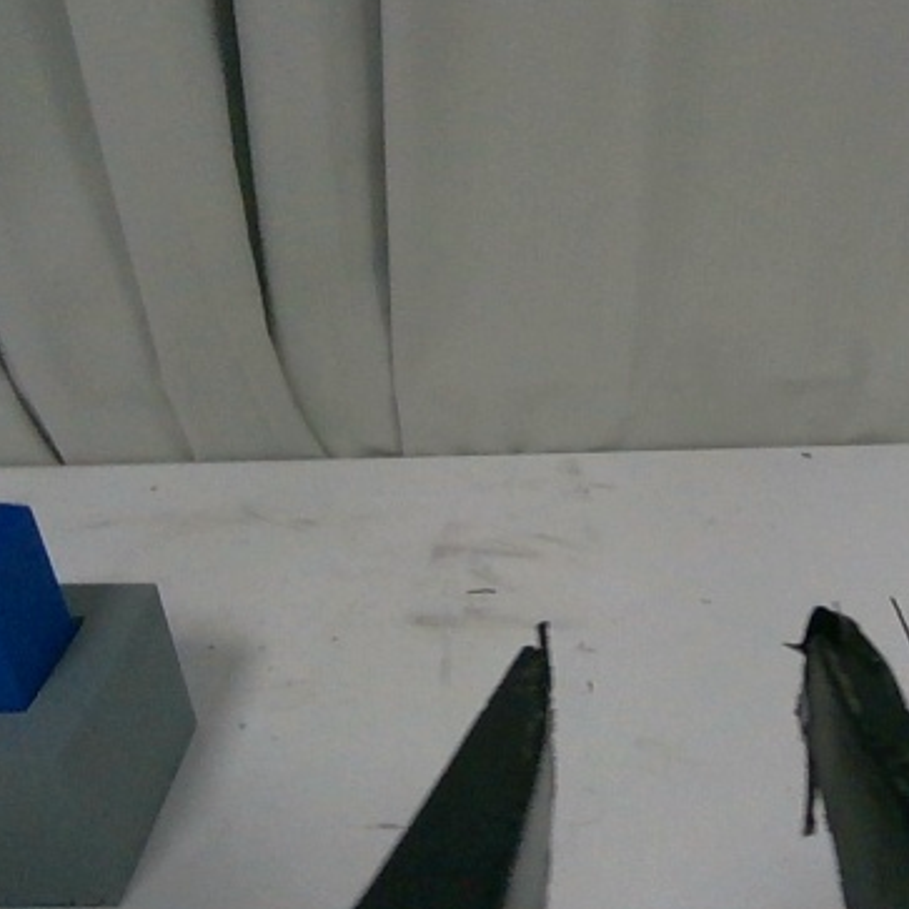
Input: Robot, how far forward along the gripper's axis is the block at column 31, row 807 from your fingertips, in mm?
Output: 151mm from the fingertips.
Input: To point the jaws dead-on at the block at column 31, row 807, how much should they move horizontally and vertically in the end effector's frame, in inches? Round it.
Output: Move the gripper 7in left and 8in down.
